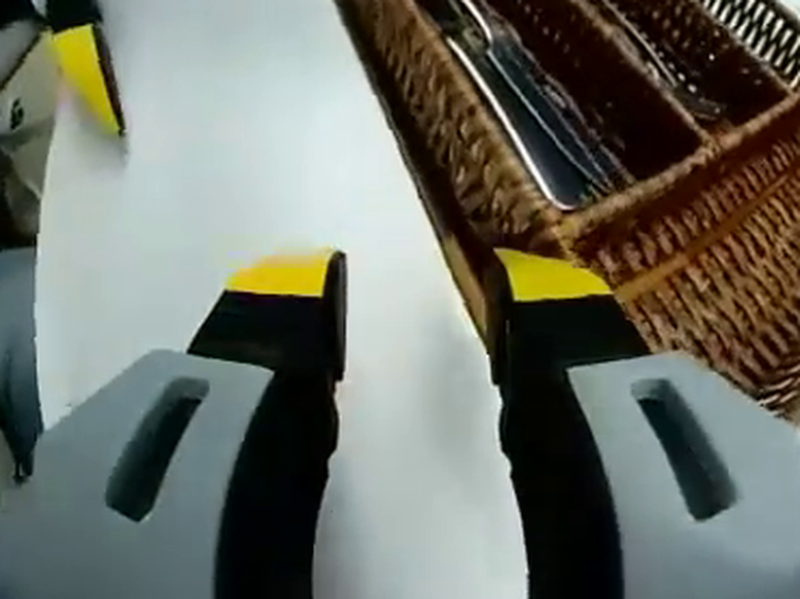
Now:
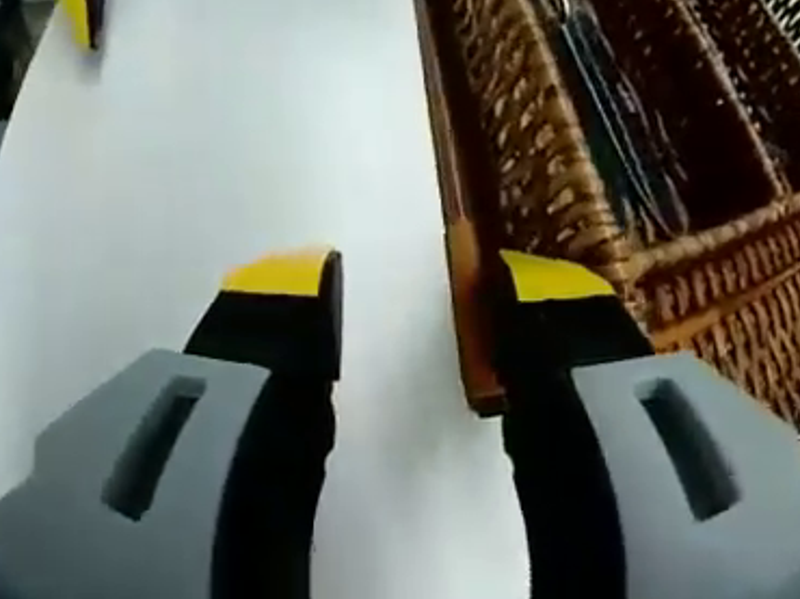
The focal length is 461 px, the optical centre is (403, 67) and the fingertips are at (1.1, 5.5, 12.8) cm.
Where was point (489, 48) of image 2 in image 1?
[423, 86]
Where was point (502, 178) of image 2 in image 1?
[459, 187]
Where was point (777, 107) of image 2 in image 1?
[706, 65]
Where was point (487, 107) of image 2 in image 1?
[433, 133]
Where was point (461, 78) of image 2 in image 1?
[407, 115]
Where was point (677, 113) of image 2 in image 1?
[603, 97]
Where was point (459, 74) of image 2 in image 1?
[405, 112]
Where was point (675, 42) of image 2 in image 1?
[585, 38]
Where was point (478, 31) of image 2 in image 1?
[412, 74]
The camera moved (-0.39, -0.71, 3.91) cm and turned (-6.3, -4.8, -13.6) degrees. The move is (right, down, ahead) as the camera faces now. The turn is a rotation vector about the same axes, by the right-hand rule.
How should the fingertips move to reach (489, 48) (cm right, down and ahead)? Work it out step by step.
In image 1: (423, 86)
Lens distortion: too large to triangulate
Depth ≈ 16.2 cm
Right of the camera = (x - centre x) × depth / focal length = (489 - 403) × 16.2 / 461 = 3.0 cm
Down from the camera = (y - centre y) × depth / focal length = (48 - 67) × 16.2 / 461 = -0.7 cm
From the fingertips = (right, down, depth) - fingertips = (3.0, -0.7, 16.2) - (1.1, 5.5, 12.8) = (1.9, -6.2, 3.4) cm
Between the fingers? no
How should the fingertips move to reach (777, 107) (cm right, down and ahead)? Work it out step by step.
In image 1: (706, 65)
Lens distortion: too large to triangulate
Depth ≈ 17.9 cm
Right of the camera ≈ 19.3 cm
Down from the camera ≈ 2.1 cm
From the fingertips = (right, down, depth) - fingertips = (19.3, 2.1, 17.9) - (1.1, 5.5, 12.8) = (18.2, -3.4, 5.1) cm
Between the fingers? no
